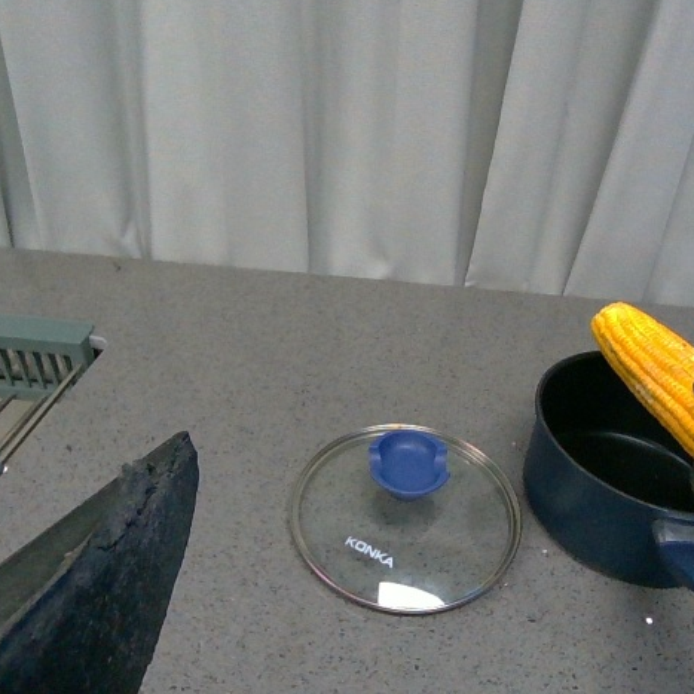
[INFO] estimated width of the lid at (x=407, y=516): 0.168 m.
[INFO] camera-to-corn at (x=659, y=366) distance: 0.337 m.
